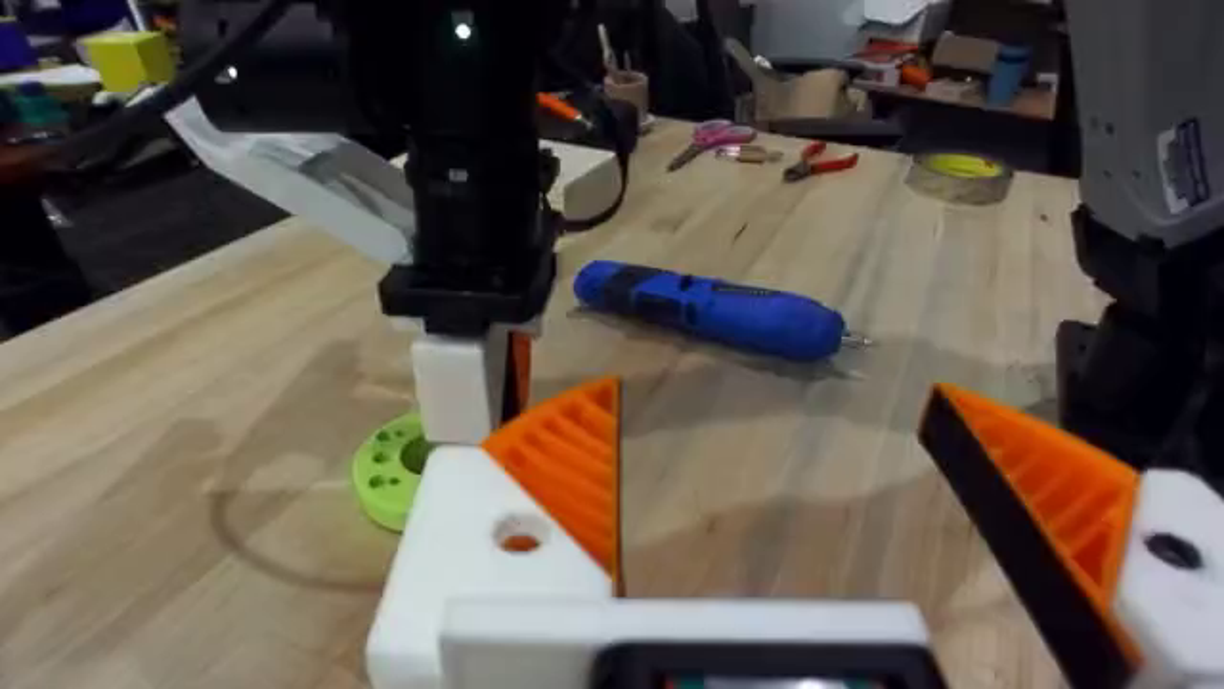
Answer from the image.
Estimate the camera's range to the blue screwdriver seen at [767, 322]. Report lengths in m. 0.484 m
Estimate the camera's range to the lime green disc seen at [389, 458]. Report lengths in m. 0.386 m
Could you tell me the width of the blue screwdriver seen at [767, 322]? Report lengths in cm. 4.3 cm
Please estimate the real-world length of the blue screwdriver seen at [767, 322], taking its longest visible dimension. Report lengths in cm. 22.8 cm
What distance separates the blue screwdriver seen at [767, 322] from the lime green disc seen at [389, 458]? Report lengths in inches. 10.4 in
